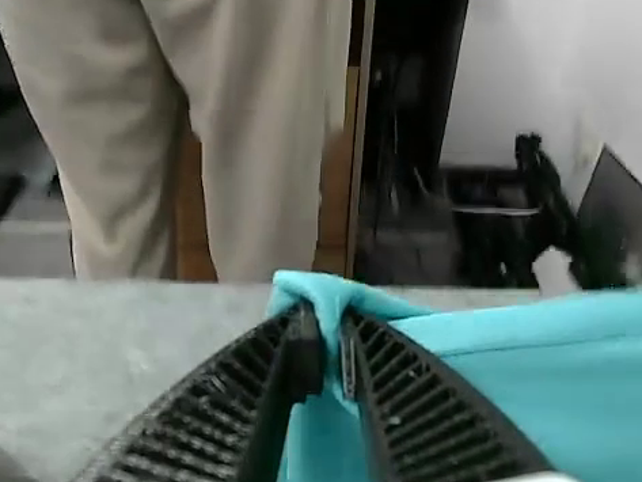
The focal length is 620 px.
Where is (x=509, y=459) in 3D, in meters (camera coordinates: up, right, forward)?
(-0.029, 0.025, 0.084)

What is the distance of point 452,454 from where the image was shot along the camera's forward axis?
0.087m

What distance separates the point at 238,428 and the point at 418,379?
0.099 feet

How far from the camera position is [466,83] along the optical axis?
147.9 centimetres

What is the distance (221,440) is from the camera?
0.091 m

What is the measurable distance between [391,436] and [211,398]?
2.8cm

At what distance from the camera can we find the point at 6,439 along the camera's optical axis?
1.128 feet

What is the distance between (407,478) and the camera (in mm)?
83

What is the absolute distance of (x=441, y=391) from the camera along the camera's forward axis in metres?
0.098

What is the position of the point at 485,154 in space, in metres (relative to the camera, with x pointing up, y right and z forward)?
(0.223, 0.422, 1.561)

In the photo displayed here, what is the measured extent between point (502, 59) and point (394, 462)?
1.459 meters

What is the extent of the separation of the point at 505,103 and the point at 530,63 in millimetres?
114

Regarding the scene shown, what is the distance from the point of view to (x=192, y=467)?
0.086 meters

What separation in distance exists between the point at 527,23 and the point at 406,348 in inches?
55.34

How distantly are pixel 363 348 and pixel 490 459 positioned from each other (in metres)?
0.033

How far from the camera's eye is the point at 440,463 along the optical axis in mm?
85

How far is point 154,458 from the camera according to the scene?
8.8 centimetres

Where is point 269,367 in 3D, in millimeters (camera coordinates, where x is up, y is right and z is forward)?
(-22, -9, 110)
